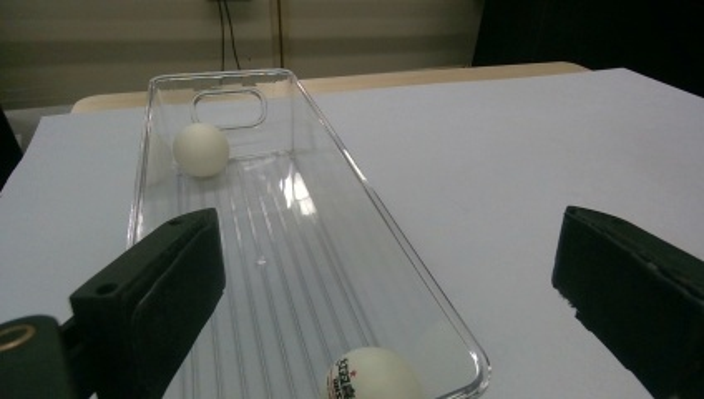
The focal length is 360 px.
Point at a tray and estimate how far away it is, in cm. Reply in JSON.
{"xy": [332, 291], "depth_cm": 20.7}
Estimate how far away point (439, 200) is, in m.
0.28
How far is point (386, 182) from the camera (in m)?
0.29
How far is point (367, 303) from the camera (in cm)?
20.2
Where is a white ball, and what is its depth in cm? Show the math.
Pixel: (201, 147)
Opposite edges: (200, 123), (200, 177)
Size in the image = 177 − 123 = 54 px
Actual size ≈ 3.9 cm
Distance = focal length × actual size / size in the image = 360 × 3.9 / 54 = 26.0 cm
